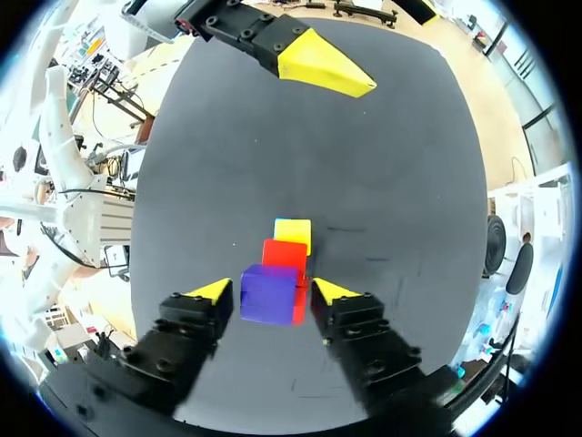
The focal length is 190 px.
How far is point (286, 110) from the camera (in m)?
0.26
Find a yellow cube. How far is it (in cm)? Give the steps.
Position in the image: (289, 229)
Edges: (274, 236), (310, 237)
Size in the image = sqrt((310 - 274)^2 + (237 - 236)^2) = 36 px
Actual size ≈ 3.0 cm
Depth = focal length * actual size / size in the image = 190 * 3.0 / 36 = 15.8 cm
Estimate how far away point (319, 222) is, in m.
0.24
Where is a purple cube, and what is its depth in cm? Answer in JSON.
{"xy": [267, 287], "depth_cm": 9.4}
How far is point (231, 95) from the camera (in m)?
0.28
